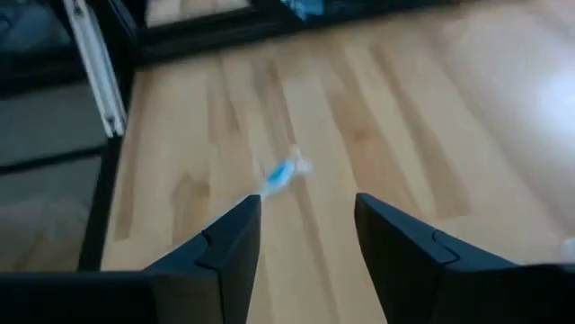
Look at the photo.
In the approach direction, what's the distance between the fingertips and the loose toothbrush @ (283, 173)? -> 15.6 centimetres along the approach axis.
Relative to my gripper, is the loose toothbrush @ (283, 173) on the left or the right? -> Left, I think.
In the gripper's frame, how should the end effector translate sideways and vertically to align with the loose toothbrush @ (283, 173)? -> Move 1.3 centimetres to the left and 5.3 centimetres down.
